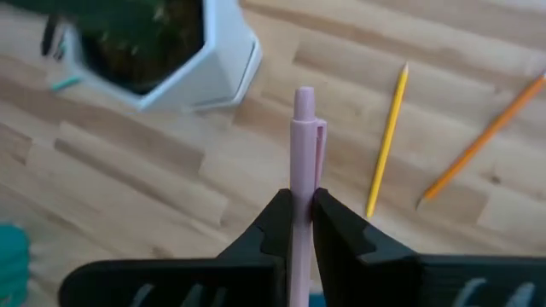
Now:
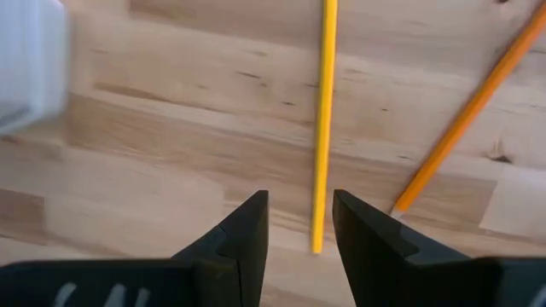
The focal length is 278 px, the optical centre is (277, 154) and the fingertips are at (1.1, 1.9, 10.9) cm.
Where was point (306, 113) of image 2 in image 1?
[378, 129]
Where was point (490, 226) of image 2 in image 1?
[483, 223]
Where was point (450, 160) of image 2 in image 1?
[460, 175]
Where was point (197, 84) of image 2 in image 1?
[322, 103]
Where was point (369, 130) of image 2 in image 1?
[414, 147]
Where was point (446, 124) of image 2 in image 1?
[460, 151]
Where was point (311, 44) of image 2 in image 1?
[388, 92]
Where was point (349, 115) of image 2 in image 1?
[404, 136]
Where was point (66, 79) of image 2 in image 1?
[249, 88]
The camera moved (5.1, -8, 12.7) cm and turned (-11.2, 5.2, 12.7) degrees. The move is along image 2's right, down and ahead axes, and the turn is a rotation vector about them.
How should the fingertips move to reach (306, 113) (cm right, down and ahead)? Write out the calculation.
Same point in image 1: (378, 129)
Lens distortion: small
Without the rotation = (378, 129) rotated by (11.2, -5.2, -12.7) degrees = (340, 55)
Disparity in y = 55 - 113 = -58 px
Pixels from centre = 55 - 154 = -99 px
Depth = (focal length · move down - pixels from centre · move ahead) / disparity = (278 · (-8) - (-99) · 12.7) / (-58) = (-2224 - (-1257.3)) / (-58) = -966.7 / (-58) = 16.7 cm
Right of the camera = (x - centre x) · depth / focal length = (306 - 277) · 16.7 / 278 = 1.7 cm
Down from the camera = (y - centre y) · depth / focal length = (113 - 154) · 16.7 / 278 = -2.5 cm
From the fingertips = (right, down, depth) - fingertips = (1.7, -2.5, 16.7) - (1.1, 1.9, 10.9) = (0.6, -4.4, 5.8) cm
Between the fingers? no
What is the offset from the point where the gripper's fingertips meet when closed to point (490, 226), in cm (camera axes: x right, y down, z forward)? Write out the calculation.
Same point in image 1: (483, 223)
Lens distortion: small
Without the rotation = (483, 223) rotated by (11.2, -5.2, -12.7) degrees = (448, 125)
Disparity in y = 125 - 226 = -101 px
Pixels from centre = 125 - 154 = -29 px
Depth = (focal length · move down - pixels from centre · move ahead) / disparity = (278 · (-8) - (-29) · 12.7) / (-101) = (-2224 - (-368.3)) / (-101) = -1855.7 / (-101) = 18.4 cm
Right of the camera ≈ 14.3 cm
Down from the camera ≈ 4.8 cm
From the fingertips = (right, down, depth) - fingertips = (14.3, 4.8, 18.4) - (1.1, 1.9, 10.9) = (13.2, 2.9, 7.5) cm
Between the fingers? no
